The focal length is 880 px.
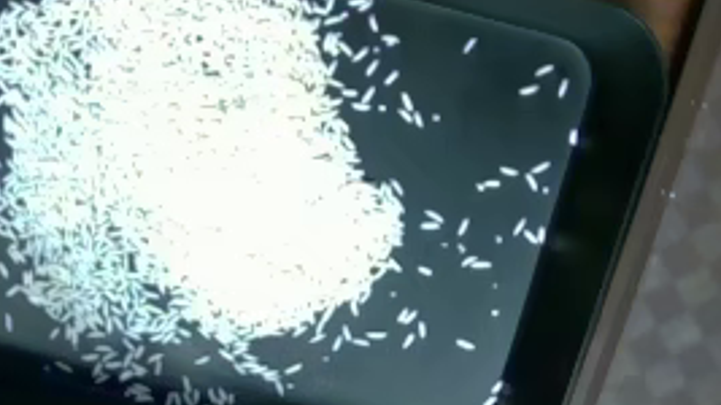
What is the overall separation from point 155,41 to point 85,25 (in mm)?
25

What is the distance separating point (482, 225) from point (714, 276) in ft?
0.277

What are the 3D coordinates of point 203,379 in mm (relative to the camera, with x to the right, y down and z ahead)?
(-58, 65, 320)

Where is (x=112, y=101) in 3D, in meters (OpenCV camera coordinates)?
(-0.088, -0.036, 0.302)

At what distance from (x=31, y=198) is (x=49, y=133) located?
25mm

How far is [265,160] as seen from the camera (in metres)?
0.308

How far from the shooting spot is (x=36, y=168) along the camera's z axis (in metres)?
0.304

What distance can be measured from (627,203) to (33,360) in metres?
0.218

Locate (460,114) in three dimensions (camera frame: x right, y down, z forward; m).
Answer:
(0.033, -0.031, 0.310)

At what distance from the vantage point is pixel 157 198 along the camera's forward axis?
308 mm

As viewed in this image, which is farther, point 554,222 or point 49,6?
point 554,222

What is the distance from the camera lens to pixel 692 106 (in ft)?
1.031

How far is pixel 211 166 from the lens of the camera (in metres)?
0.307

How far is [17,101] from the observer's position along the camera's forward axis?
0.984ft

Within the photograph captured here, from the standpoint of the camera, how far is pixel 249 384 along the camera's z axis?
0.321m

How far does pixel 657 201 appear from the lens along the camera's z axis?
0.318m

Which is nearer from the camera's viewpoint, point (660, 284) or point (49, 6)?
point (49, 6)

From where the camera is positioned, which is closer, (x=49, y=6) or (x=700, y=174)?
(x=49, y=6)

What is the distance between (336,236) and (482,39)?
85 millimetres

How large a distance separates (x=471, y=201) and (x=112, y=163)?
12.8 centimetres

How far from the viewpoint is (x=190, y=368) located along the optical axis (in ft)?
1.046
